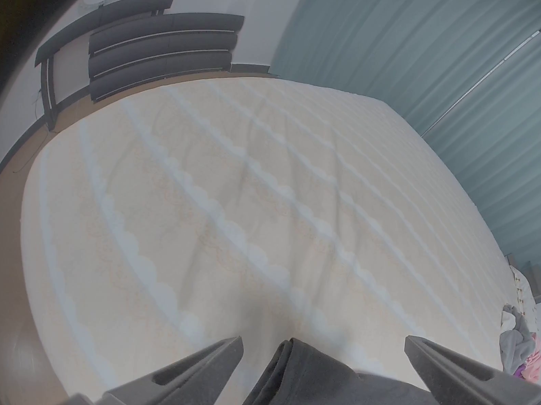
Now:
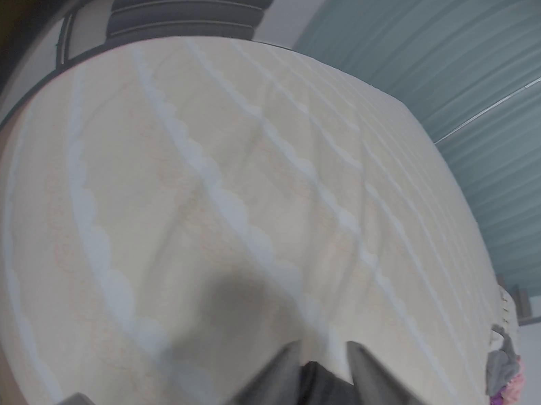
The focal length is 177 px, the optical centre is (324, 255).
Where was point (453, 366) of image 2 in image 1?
[453, 345]
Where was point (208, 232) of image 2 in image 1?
[220, 252]
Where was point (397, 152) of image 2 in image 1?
[374, 156]
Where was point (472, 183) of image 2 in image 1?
[465, 168]
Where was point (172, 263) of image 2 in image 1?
[198, 274]
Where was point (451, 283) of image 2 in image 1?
[442, 268]
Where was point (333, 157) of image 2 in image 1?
[309, 177]
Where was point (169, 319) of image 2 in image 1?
[200, 311]
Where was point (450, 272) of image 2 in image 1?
[440, 258]
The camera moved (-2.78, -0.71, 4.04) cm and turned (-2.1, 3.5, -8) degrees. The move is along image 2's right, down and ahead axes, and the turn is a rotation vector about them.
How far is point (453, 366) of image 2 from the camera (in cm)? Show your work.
Same point in image 1: (453, 345)
Lens distortion: too large to triangulate
Estimated depth ≈ 22.1 cm
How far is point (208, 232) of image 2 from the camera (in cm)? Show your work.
Same point in image 1: (220, 252)
Lens distortion: too large to triangulate
Estimated depth ≈ 8.9 cm
